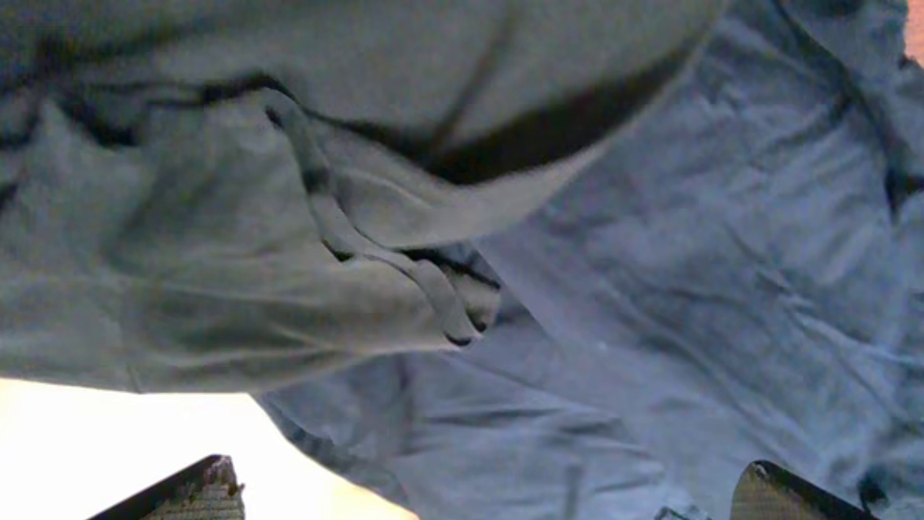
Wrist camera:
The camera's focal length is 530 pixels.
* **gap fingertips the dark cloth at (152, 212):** 0.25 metres
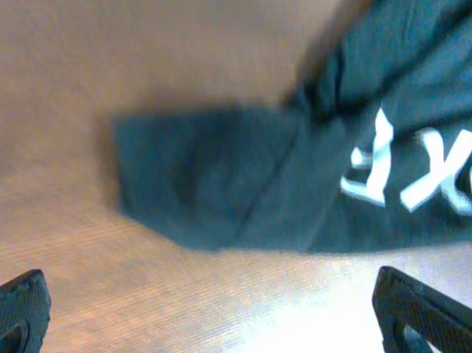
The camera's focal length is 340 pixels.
* **gap fingertips the black garment at (241, 179):** 0.16 metres
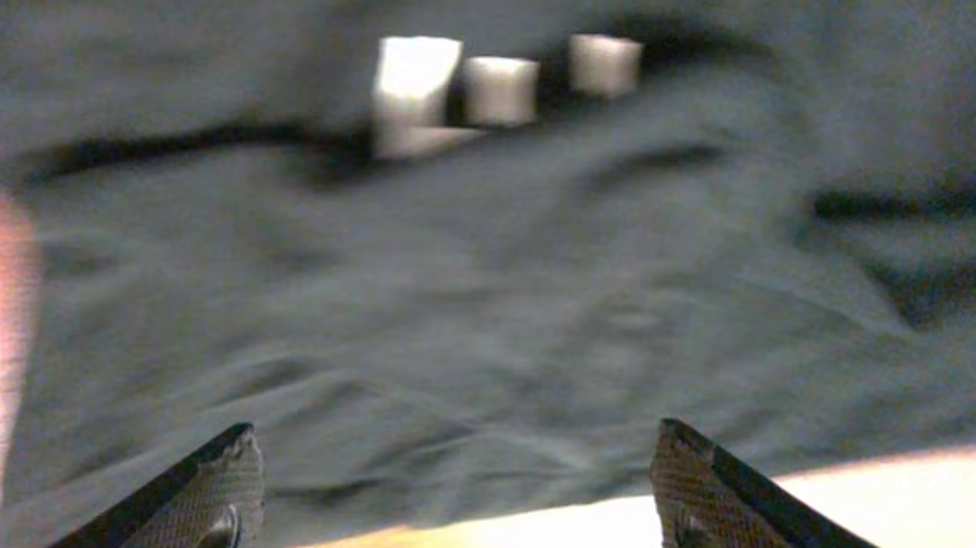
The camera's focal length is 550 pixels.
* **gap fingertips the black garment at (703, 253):** 0.17 metres
